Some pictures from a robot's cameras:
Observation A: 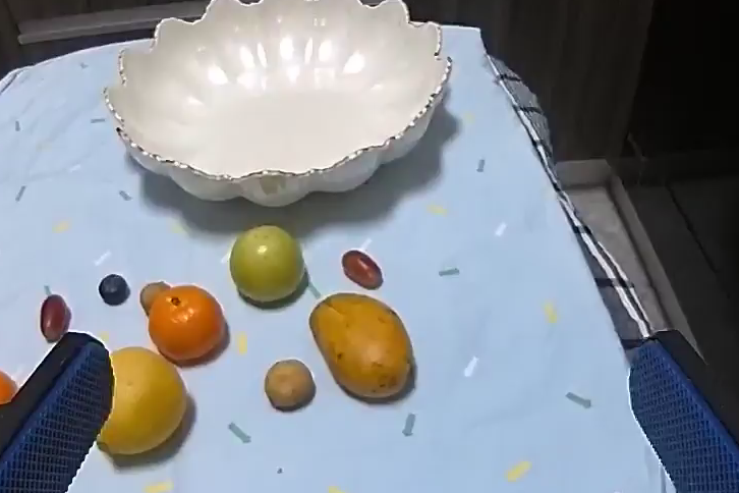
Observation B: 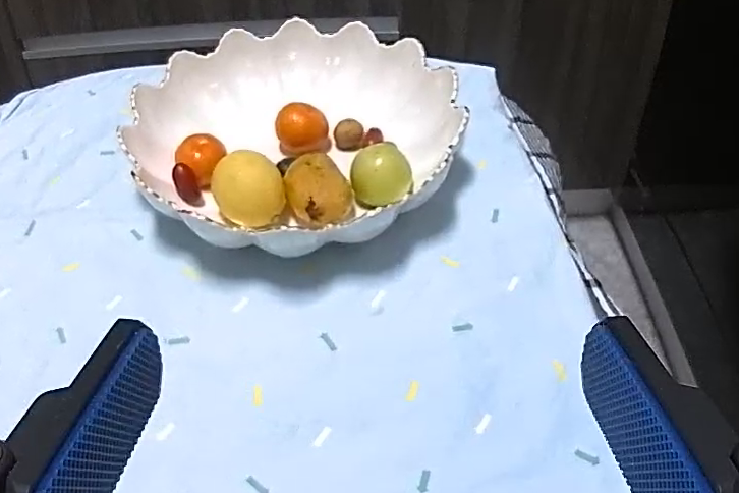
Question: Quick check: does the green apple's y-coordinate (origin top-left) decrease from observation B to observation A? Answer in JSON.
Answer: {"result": "no"}

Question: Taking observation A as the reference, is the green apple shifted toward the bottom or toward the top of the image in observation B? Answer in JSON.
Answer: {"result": "toward the top"}

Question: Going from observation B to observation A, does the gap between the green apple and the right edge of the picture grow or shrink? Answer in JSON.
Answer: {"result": "grow"}

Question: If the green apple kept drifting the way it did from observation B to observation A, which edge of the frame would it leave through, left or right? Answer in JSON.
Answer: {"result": "left"}

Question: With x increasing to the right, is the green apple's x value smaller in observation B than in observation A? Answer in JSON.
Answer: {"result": "no"}

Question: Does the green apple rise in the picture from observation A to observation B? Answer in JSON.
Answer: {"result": "yes"}

